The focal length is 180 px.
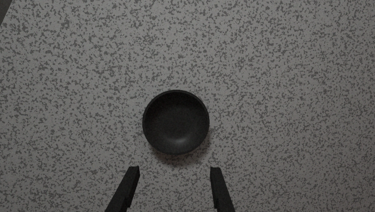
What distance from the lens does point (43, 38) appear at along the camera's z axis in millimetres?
222

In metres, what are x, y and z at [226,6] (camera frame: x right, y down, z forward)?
(0.050, -0.128, 0.237)

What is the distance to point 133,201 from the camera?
265 millimetres

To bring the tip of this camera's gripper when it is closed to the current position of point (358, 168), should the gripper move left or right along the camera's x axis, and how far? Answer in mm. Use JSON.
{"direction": "right", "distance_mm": 284}

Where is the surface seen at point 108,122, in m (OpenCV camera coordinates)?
(-0.104, 0.022, 0.244)

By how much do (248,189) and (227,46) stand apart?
0.213m

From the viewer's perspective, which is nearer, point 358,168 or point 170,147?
point 170,147

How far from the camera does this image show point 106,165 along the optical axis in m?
0.253

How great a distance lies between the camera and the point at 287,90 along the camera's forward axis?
0.863 ft

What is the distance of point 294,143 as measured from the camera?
277 mm

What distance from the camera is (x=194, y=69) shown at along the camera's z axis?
0.245 metres

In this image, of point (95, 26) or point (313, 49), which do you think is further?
point (313, 49)

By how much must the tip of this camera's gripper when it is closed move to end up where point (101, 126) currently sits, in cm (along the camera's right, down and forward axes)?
(-10.3, -2.9, 8.5)

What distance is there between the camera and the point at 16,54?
221 mm

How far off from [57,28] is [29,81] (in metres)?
0.074

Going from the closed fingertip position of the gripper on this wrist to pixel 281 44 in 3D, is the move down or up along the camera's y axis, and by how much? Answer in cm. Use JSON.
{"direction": "up", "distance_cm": 14.0}

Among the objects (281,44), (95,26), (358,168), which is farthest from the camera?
(358,168)

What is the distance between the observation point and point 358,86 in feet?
0.897

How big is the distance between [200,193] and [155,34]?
233 mm

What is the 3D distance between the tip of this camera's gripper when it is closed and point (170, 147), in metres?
0.085

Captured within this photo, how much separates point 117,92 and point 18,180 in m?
0.176

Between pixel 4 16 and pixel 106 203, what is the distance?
1120mm

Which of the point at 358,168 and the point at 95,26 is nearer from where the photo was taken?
the point at 95,26

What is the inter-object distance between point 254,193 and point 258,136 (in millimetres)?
90

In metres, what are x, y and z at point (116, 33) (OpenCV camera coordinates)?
(-0.087, -0.090, 0.229)

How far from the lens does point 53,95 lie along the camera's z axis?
0.762 feet

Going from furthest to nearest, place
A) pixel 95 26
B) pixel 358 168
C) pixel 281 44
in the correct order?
pixel 358 168 → pixel 281 44 → pixel 95 26
